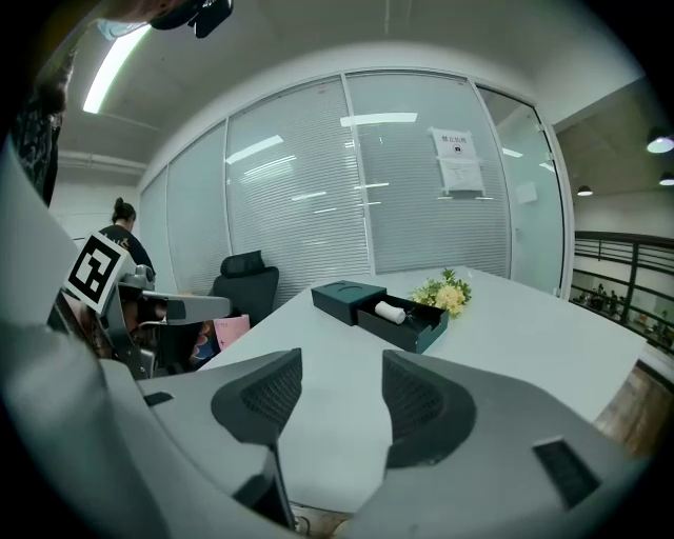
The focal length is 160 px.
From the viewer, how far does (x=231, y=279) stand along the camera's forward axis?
1.027 metres

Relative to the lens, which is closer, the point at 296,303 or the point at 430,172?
the point at 296,303

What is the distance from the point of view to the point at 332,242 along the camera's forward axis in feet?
3.536

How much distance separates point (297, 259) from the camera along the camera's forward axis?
44.59 inches

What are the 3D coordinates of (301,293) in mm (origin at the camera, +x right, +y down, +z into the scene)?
(-205, 112, 833)

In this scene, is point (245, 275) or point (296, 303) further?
point (245, 275)

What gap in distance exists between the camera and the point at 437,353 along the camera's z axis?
0.858 feet

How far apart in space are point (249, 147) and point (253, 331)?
1.460 meters

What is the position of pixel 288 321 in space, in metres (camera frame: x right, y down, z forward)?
(-0.173, 0.164, 0.502)

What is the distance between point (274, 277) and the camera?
1.042 meters

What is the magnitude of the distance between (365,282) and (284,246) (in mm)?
654

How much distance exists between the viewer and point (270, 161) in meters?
1.037

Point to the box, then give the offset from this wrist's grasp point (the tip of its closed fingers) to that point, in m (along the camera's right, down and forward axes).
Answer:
[349,298], offset (0.032, 0.020, 0.335)

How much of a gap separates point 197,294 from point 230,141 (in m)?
1.579

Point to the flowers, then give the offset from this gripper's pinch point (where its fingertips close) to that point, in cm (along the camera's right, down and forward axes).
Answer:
[443, 296], offset (29.6, 1.4, 29.1)

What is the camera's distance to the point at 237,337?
75.9 cm

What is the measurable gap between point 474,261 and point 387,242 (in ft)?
2.228

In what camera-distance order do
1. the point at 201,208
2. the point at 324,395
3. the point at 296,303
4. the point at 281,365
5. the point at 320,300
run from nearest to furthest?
the point at 281,365 → the point at 324,395 → the point at 320,300 → the point at 296,303 → the point at 201,208

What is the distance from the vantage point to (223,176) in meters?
1.094
